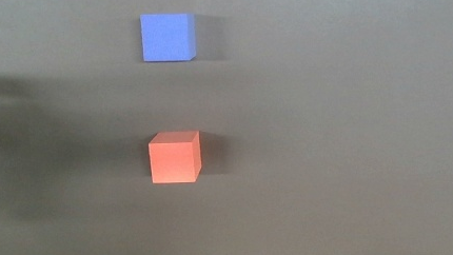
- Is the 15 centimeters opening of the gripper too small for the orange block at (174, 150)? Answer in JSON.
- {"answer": false}
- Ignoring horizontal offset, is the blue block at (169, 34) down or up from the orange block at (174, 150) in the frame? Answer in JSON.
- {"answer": "up"}
